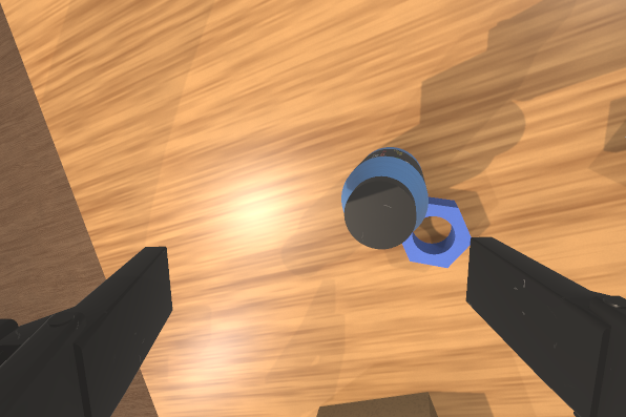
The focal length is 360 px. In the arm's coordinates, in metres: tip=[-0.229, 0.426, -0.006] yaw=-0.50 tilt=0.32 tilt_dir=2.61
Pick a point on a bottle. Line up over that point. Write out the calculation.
Bottle: pixel (384, 199)
Spot straight below the gripper: (349, 220)
Gap right in the image ≈ 0.018 m
Gap up in the image ≈ 0.017 m
Image right, in the arm's axes = (cos(yaw), sin(yaw)) = (cos(-0.50), sin(-0.50)) = (0.878, -0.479)
Image up, in the arm's axes = (-sin(yaw), cos(yaw)) = (0.479, 0.878)
Move = gap right * image right + gap up * image up = 0.018 * (0.878, -0.479) + 0.017 * (0.479, 0.878) = (0.024, 0.006) m
Target = tip + move = (-0.229, 0.426) + (0.024, 0.006) = (-0.205, 0.432) m
Length of the move = sqrt(0.024^2 + 0.006^2) = 0.025 m
Lined up to begin with (within 0.02 m)? 0.025 >= 0.02, so no
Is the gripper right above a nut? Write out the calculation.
Nut: pixel (444, 247)
Spot straight below the gripper: (349, 220)
Gap right in the image ≈ 0.051 m
Gap up in the image ≈ -0.031 m
Image right, in the arm's axes = (cos(yaw), sin(yaw)) = (cos(-0.50), sin(-0.50)) = (0.878, -0.479)
Image up, in the arm's axes = (-sin(yaw), cos(yaw)) = (0.479, 0.878)
Move = gap right * image right + gap up * image up = 0.051 * (0.878, -0.479) + (-0.031) * (0.479, 0.878) = (0.030, -0.052) m
Target = tip + move = (-0.229, 0.426) + (0.030, -0.052) = (-0.199, 0.374) m
Length of the move = sqrt(0.030^2 + (-0.052)^2) = 0.060 m
Lined up (within 0.02 m)? 0.060 >= 0.02, so no
